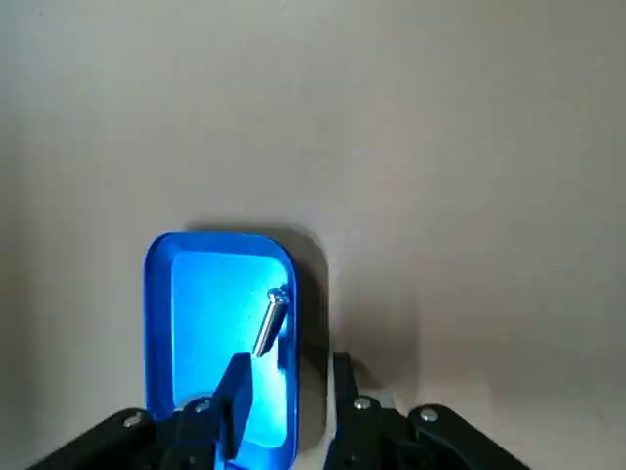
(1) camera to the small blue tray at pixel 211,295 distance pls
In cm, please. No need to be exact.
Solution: Roughly 19 cm.
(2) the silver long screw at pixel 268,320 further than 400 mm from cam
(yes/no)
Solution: no
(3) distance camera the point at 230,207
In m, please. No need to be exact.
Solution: 0.18 m or so.
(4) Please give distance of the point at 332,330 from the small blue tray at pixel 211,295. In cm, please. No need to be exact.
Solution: My estimate is 6 cm.
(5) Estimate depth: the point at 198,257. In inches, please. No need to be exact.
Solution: I'd say 7 in.
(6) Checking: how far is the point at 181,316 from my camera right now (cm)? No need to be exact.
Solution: 20 cm, roughly.
